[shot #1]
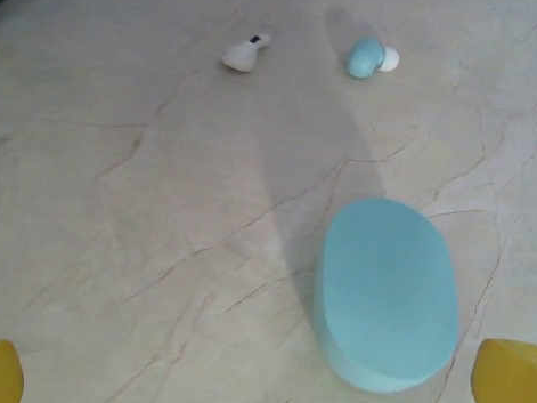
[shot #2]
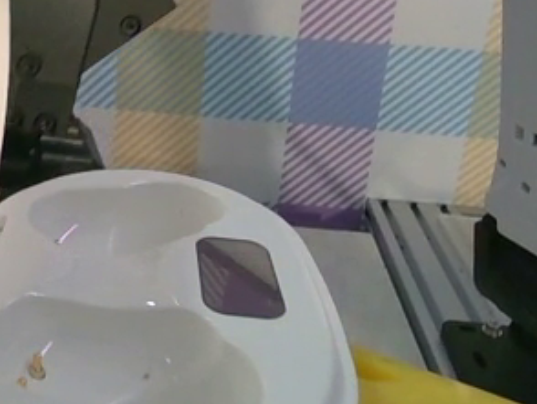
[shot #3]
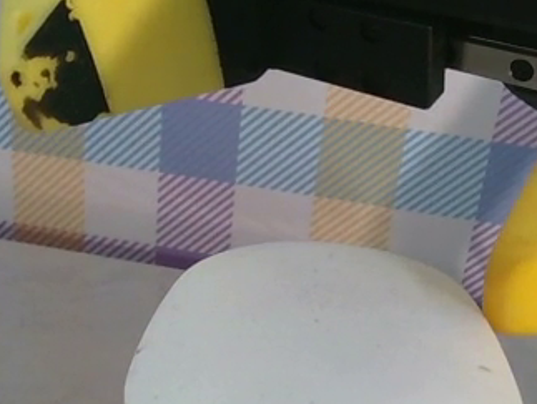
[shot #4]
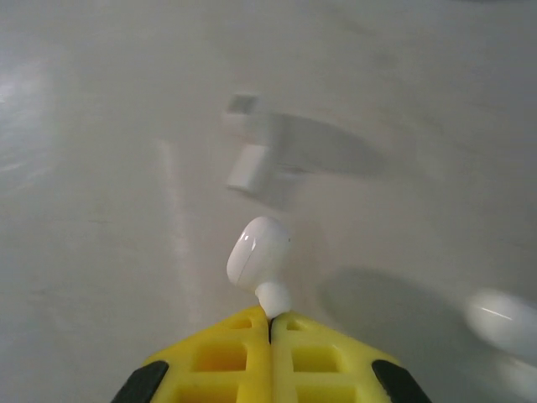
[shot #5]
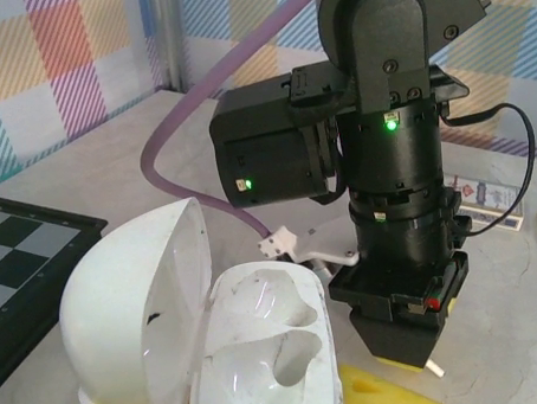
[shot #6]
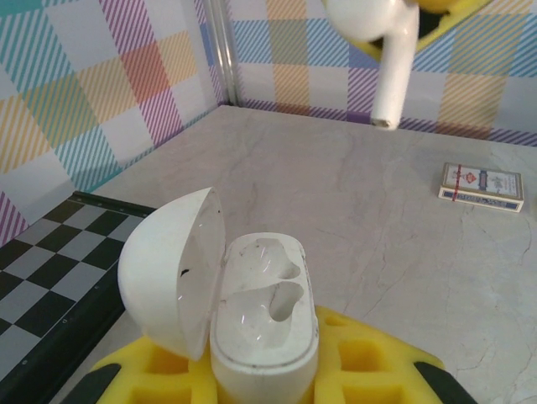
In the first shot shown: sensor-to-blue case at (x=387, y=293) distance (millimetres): 138
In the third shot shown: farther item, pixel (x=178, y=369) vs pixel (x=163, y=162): pixel (x=163, y=162)
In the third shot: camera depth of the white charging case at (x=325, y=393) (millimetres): 64
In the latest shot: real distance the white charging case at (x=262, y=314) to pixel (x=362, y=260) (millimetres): 318
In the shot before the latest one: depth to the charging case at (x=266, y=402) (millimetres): 58
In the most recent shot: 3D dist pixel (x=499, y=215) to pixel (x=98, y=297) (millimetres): 452
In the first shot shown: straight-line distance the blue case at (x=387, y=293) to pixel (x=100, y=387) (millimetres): 91
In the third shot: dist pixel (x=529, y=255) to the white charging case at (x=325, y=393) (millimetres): 28
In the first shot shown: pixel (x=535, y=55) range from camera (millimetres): 250
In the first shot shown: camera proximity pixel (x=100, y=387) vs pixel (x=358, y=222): pixel (x=100, y=387)
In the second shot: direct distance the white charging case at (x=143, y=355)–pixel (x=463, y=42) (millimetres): 697
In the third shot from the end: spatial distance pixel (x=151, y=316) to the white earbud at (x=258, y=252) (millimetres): 48
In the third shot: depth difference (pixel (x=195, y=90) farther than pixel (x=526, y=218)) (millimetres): 92
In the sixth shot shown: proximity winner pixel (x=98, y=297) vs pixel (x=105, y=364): pixel (x=105, y=364)
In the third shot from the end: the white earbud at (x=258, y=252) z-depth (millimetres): 91
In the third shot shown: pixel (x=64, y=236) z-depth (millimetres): 792
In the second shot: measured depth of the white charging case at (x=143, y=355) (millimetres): 64
